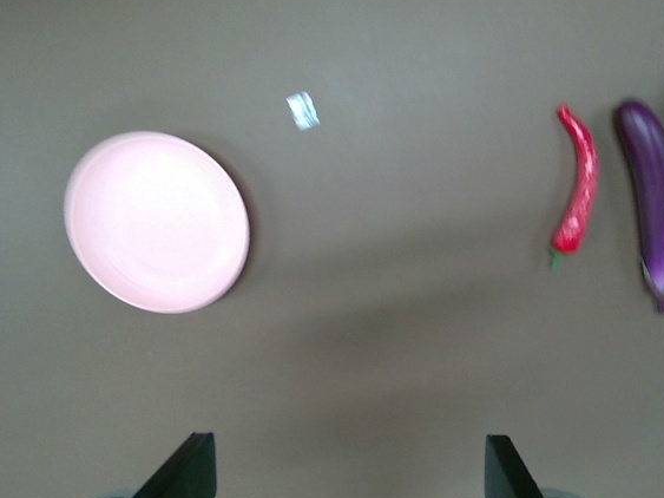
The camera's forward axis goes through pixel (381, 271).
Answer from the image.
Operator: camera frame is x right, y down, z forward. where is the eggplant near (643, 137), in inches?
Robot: (10.7, -5.5, 18.6)
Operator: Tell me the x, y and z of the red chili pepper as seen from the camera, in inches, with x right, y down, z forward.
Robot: (8.4, -1.9, 19.9)
